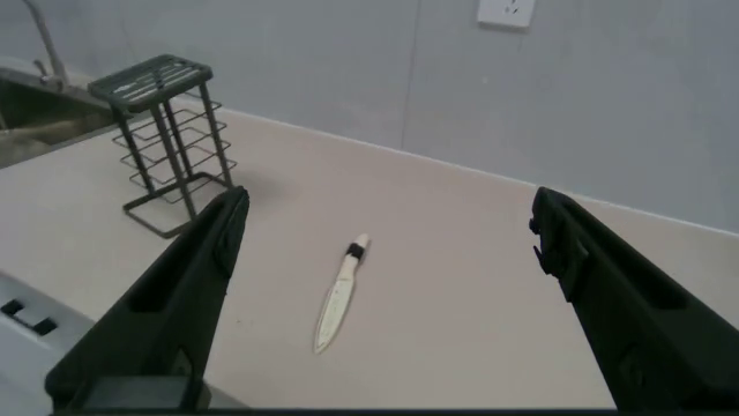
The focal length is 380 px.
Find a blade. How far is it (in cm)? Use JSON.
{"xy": [337, 301], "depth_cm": 46.2}
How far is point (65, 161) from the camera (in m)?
0.721
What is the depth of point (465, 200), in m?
0.661
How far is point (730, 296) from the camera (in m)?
0.519
